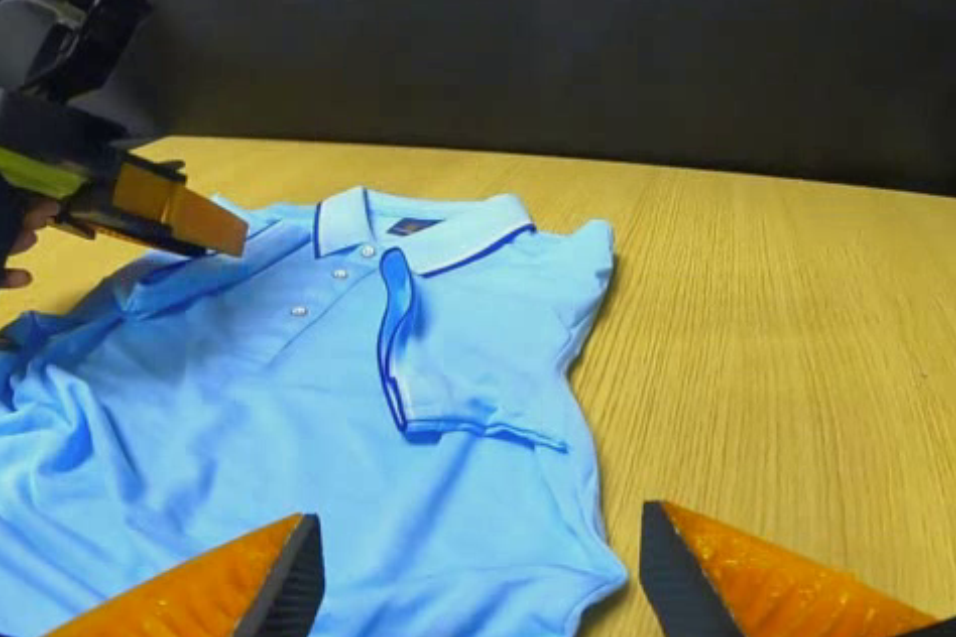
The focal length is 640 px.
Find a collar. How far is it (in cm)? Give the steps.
Location: (481, 222)
Edges: (315, 228), (513, 236)
Span in pixels = √((513 - 315)² + (236 - 228)²) = 198 px
Physical span ≈ 14.7 cm
Depth = focal length · physical span / span in pixels = 640 · 14.7 / 198 = 47.5 cm
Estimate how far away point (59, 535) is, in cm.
19.8
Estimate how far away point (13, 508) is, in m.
0.20
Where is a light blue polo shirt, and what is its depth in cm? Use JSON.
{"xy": [319, 373], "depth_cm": 31.9}
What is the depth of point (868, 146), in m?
0.56
